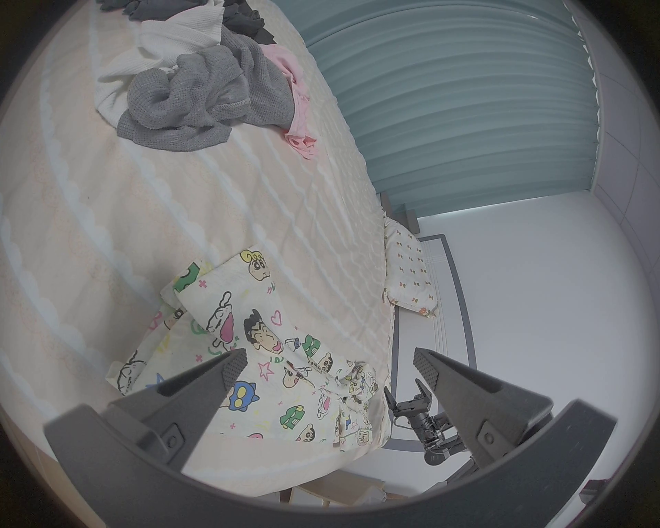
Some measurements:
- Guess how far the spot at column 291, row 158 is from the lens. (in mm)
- 342 mm
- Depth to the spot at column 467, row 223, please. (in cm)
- 130.0 cm
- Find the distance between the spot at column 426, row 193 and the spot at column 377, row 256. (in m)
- 1.072 m
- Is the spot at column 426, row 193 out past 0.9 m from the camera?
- yep
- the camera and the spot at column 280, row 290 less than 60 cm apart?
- yep
